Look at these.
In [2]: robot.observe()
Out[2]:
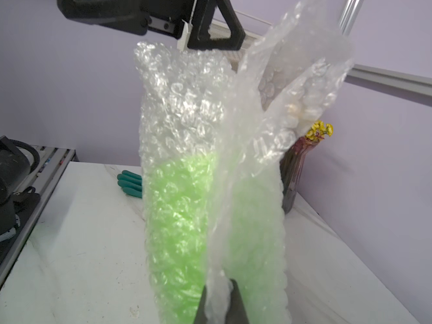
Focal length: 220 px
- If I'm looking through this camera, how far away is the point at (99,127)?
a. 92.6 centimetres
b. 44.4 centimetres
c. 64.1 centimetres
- c
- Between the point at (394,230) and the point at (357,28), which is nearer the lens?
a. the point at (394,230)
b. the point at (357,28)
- a
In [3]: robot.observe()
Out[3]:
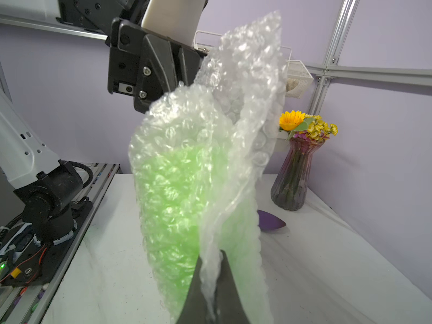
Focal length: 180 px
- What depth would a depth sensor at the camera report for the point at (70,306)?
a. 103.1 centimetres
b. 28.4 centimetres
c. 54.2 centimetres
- b
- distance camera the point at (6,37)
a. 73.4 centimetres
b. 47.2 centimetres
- b
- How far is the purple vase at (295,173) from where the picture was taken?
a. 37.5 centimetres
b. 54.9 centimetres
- b
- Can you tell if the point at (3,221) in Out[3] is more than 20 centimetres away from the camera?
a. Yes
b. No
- a
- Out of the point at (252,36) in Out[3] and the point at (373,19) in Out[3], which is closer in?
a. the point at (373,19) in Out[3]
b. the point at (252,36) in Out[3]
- b
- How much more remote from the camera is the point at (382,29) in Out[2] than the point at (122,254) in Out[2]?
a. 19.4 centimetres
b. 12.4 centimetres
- a
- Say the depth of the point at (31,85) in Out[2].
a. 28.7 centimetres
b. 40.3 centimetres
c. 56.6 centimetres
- c
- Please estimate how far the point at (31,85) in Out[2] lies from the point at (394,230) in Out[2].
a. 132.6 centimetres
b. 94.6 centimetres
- b
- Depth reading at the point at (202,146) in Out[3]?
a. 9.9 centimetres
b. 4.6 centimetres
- a
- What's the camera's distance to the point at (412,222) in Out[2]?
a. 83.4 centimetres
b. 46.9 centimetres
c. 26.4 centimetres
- b
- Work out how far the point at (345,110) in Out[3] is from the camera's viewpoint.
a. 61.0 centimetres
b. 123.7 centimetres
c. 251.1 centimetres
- a
